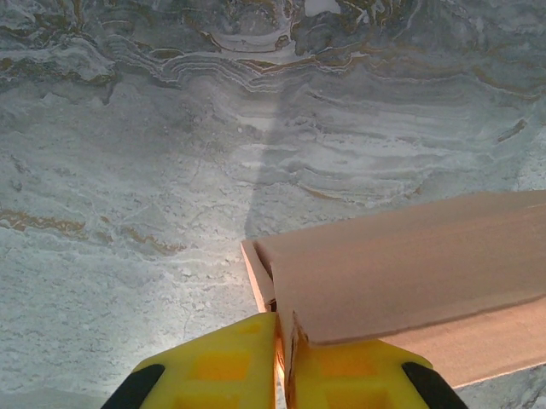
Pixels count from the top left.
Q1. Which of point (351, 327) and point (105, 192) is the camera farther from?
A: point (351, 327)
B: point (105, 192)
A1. B

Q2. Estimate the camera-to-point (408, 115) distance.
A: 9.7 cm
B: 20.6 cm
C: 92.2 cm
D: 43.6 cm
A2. B

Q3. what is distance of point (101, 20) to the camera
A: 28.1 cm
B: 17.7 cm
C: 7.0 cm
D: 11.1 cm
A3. B

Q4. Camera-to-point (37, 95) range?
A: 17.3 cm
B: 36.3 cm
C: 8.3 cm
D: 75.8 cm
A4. A

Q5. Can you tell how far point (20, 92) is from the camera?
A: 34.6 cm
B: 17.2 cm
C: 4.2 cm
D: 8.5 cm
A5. B

